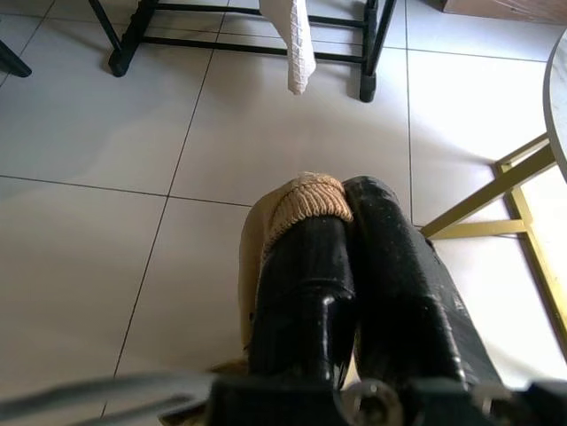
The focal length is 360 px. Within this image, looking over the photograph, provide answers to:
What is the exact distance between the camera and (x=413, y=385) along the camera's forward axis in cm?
6.3

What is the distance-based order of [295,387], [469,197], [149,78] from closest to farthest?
[295,387]
[469,197]
[149,78]

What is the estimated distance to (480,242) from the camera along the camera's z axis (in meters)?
0.771

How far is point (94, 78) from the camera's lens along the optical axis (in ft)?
3.128

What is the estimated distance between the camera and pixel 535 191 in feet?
2.691

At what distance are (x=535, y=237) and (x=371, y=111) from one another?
1.525ft

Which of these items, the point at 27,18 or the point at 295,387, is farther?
the point at 27,18

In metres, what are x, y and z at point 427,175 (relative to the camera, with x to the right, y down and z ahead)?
(0.339, -0.077, 0.826)

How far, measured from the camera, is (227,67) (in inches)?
37.69

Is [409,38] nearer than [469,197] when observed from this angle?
No

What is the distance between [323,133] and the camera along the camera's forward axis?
2.838 ft

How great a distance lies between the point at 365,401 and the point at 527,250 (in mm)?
870

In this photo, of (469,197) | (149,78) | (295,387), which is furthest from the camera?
(149,78)

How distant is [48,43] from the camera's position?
40.01 inches

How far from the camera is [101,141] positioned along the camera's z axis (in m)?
0.866

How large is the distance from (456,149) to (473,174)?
0.241 feet

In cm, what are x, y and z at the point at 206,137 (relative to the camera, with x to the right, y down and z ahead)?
(-18.5, -17.3, 86.2)

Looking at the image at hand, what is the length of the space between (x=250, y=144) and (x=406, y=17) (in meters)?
0.639

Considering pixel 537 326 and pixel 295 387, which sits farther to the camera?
pixel 537 326

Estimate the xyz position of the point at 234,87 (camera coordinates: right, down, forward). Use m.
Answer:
(-0.126, -0.316, 0.925)

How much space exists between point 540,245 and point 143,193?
879mm

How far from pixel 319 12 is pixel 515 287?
2.960 ft

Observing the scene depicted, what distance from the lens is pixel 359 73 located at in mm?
952
